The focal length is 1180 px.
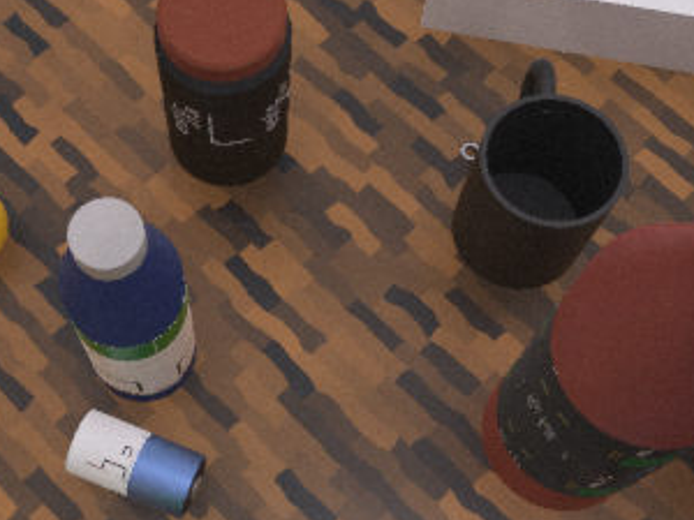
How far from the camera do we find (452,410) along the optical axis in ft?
1.99

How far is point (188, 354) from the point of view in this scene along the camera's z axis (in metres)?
0.57

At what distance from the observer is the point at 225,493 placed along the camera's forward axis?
1.912ft

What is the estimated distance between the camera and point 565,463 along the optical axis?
50.9cm

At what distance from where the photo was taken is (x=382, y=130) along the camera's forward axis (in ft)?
2.16

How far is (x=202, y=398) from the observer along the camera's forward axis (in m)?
0.60

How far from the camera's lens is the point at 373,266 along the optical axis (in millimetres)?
631

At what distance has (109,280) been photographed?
1.521 feet

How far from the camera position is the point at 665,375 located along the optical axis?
0.40 meters
